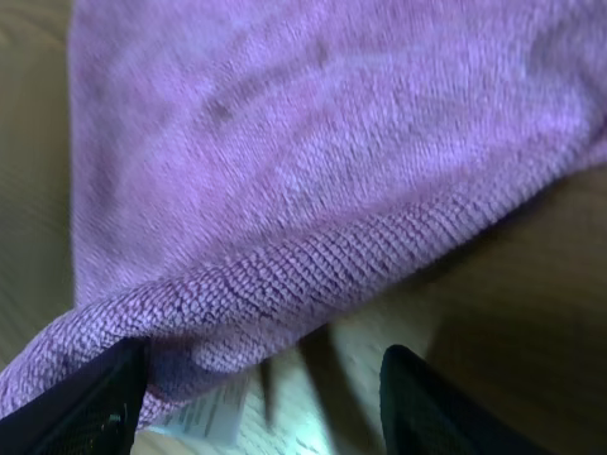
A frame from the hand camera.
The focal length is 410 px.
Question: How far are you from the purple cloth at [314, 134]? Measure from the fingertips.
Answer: 2.8 inches

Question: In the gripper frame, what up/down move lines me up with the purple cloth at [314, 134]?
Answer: Up by 1.7 inches

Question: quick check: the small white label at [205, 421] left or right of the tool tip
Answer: Left

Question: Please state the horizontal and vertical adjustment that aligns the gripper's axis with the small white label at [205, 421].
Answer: Left by 0.7 inches, down by 1.8 inches

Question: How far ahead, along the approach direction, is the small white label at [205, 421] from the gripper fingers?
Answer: 1.0 inches

